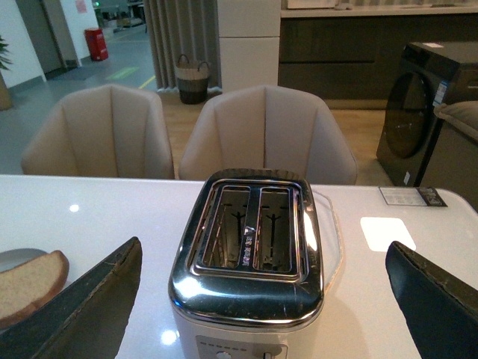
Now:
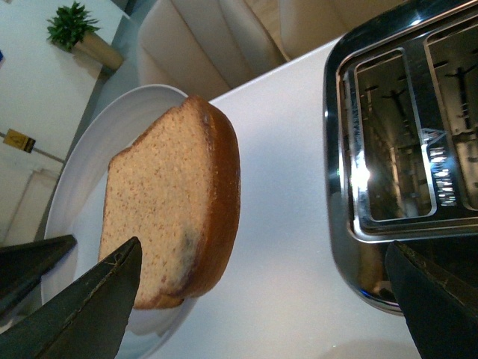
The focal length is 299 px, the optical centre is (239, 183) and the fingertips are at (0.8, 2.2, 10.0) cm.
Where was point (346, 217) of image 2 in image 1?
[187, 260]
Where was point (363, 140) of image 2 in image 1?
[212, 226]
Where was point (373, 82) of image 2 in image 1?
[230, 201]
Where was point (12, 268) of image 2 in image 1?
out of view
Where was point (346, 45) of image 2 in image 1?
[222, 174]
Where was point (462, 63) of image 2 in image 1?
[275, 212]
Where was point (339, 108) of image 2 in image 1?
[206, 204]
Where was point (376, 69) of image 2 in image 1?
[233, 194]
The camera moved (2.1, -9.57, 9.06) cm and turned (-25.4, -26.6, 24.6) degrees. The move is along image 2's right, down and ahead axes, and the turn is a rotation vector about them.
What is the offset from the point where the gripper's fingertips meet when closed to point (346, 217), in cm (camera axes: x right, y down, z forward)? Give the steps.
Same point in image 1: (187, 260)
Lens distortion: small
Without the rotation = (187, 260) rotated by (25.4, 26.6, -24.6) degrees = (335, 111)
Parallax in y = 111 - 217 = -106 px
Pixels from centre = 111 - 183 = -72 px
Depth = (focal length * move down - pixels from centre * move ahead) / parallax = (299 * (-9.57) - (-72) * 9.06) / (-106) = (-2861.43 - (-652.32)) / (-106) = -2209.11 / (-106) = 20.8 cm
Right of the camera ~ 7.6 cm
Down from the camera ~ 2.4 cm
Offset = (right, down, depth) - fingertips = (7.6, 2.4, 20.8) - (0.8, 2.2, 10.0) = (6.8, 0.2, 10.8) cm
Between the fingers? no
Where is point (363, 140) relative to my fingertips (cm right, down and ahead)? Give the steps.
Same point in image 1: (212, 226)
Lens distortion: small
Without the rotation = (212, 226) rotated by (25.4, 26.6, -24.6) degrees = (348, 65)
Parallax in y = 65 - 140 = -75 px
Pixels from centre = 65 - 183 = -118 px
Depth = (focal length * move down - pixels from centre * move ahead) / parallax = (299 * (-9.57) - (-118) * 9.06) / (-75) = (-2861.43 - (-1069.08)) / (-75) = -1792.35 / (-75) = 23.9 cm
Right of the camera = (x - centre x) * depth / focal length = (363 - 239) * 23.9 / 299 = 9.9 cm
Down from the camera = (y - centre y) * depth / focal length = (140 - 183) * 23.9 / 299 = -3.4 cm
Offset = (right, down, depth) - fingertips = (9.9, -3.4, 23.9) - (0.8, 2.2, 10.0) = (9.1, -5.6, 13.9) cm
Between the fingers? no
